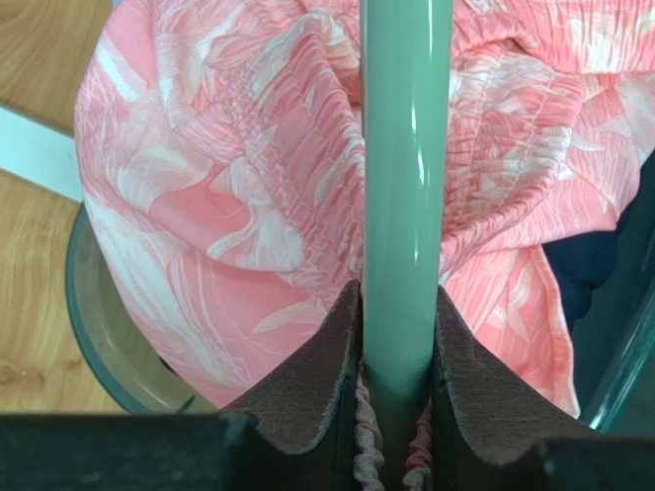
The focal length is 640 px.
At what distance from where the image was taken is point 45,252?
0.370 metres

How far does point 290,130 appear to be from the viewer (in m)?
0.186

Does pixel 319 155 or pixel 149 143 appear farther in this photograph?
pixel 149 143

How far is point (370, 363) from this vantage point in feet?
0.359

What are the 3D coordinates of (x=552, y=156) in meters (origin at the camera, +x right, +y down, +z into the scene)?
(0.069, -0.027, 0.190)

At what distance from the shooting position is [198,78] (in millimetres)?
201

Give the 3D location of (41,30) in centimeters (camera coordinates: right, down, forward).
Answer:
(-15.4, -11.7, 36.2)

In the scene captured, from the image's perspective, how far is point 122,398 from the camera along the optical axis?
0.288m

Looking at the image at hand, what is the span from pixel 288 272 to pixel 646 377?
0.264 metres

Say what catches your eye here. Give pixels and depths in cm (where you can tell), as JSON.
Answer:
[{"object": "hanger", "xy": [408, 82]}, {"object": "shorts", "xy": [235, 156], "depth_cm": 19.7}]

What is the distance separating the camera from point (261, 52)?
0.635ft

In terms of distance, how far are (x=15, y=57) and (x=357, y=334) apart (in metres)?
0.326

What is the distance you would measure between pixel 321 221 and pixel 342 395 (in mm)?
103

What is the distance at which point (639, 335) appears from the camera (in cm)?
27.4

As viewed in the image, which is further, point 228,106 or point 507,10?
point 507,10

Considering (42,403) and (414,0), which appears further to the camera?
(42,403)

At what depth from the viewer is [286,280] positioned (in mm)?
196

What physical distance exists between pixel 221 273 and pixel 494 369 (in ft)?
0.404
